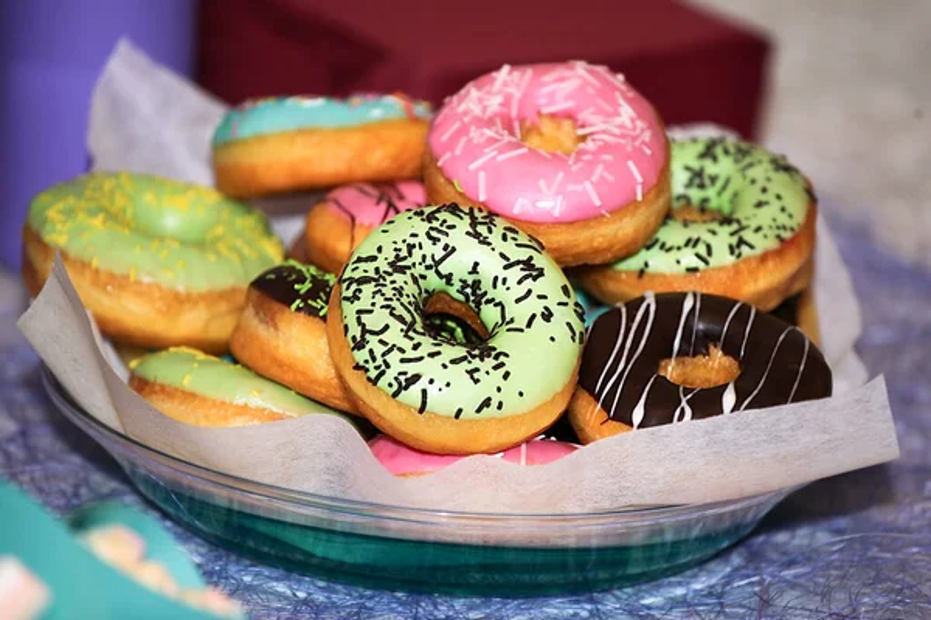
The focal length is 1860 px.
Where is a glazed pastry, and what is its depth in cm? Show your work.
Location: (151, 256)
Opposite edges: (24, 228), (256, 275)
Span in the image = √((256 - 24)² + (275 - 228)²) = 237 px
Actual span ≈ 8.2 cm
Distance from the camera = focal length × actual span / span in the image = 1860 × 8.2 / 237 = 64.4 cm
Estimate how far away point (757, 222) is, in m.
0.665
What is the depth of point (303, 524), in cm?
56.3
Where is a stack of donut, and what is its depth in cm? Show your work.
Location: (458, 267)
Opposite edges: (24, 261), (806, 273)
Span in the image = √((806 - 24)² + (273 - 261)²) = 782 px
Actual span ≈ 26.5 cm
Distance from the camera = focal length × actual span / span in the image = 1860 × 26.5 / 782 = 63.0 cm
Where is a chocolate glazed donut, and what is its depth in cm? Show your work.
Location: (688, 334)
Opposite edges: (579, 374), (818, 352)
Span in the image = √((818 - 579)² + (374 - 352)²) = 240 px
Actual span ≈ 7.8 cm
Distance from the camera = focal length × actual span / span in the image = 1860 × 7.8 / 240 = 60.5 cm
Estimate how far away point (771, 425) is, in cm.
56.4
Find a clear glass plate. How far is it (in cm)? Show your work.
Location: (422, 530)
Opposite edges: (50, 394), (733, 543)
Span in the image = √((733 - 50)² + (543 - 394)²) = 699 px
Actual span ≈ 21.4 cm
Distance from the camera = focal length × actual span / span in the image = 1860 × 21.4 / 699 = 56.9 cm
